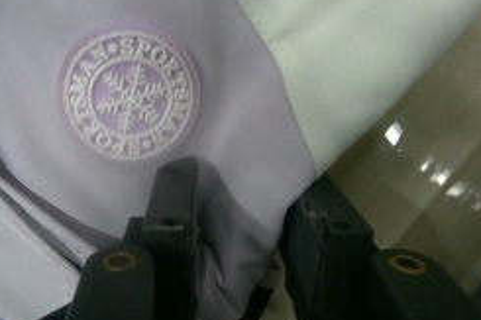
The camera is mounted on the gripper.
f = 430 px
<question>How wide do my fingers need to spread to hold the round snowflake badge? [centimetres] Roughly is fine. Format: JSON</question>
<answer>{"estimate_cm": 3}</answer>
